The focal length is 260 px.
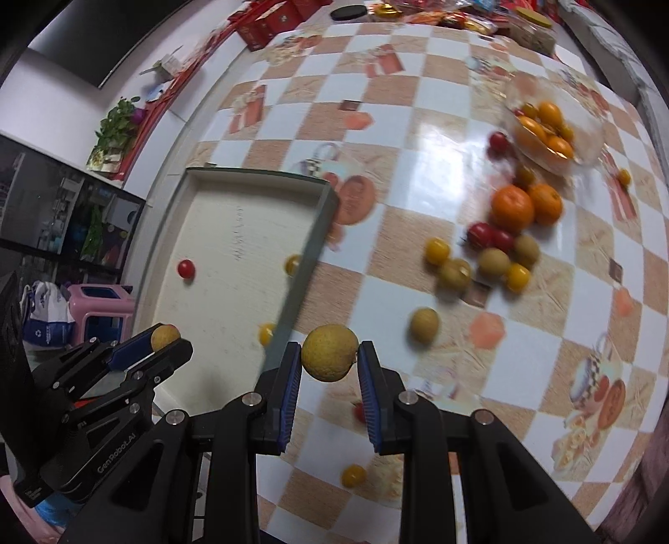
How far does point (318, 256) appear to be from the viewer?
0.732ft

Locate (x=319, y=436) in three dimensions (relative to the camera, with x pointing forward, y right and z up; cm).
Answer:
(20.6, -0.8, -13.7)

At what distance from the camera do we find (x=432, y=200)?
8.10 inches

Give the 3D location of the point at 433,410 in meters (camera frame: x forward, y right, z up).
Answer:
(0.067, 0.032, -0.038)

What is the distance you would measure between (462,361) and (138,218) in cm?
166.7

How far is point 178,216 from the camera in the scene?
0.937 ft

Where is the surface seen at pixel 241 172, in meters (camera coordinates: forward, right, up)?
(0.244, -0.092, 0.120)

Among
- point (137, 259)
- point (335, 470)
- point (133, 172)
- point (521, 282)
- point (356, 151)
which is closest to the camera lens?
point (521, 282)

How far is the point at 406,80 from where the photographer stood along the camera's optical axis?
0.233m

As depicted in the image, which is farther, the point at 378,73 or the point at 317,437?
the point at 378,73

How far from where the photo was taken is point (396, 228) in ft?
0.698

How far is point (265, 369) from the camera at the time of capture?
0.200 m

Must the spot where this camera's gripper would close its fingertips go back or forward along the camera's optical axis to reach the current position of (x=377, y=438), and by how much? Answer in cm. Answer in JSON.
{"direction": "back", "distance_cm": 6.5}

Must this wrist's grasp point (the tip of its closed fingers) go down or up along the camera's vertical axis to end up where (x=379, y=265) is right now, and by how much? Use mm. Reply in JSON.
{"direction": "up", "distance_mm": 53}

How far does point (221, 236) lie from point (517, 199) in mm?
290

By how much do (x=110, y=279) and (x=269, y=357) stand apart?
5.171ft

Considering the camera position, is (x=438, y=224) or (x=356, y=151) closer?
(x=438, y=224)

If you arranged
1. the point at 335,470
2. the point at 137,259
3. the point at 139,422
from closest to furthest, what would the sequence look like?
the point at 139,422
the point at 335,470
the point at 137,259

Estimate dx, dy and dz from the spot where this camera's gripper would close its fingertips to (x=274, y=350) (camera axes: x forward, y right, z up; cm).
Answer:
(7.5, -4.5, -1.6)

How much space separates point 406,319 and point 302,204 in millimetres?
145

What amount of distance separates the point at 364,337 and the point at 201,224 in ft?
0.764

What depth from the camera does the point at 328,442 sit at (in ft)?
0.664

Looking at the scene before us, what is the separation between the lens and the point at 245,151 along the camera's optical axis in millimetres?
289

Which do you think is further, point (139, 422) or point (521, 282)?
point (521, 282)

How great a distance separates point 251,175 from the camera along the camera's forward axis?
0.243 meters

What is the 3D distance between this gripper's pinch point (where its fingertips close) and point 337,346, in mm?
20

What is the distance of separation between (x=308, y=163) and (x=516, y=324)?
0.829 feet
